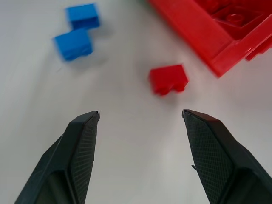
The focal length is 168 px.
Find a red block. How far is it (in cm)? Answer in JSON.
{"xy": [168, 79], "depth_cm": 15.2}
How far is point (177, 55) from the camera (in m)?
0.178
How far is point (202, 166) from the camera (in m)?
0.077
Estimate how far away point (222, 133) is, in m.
0.068
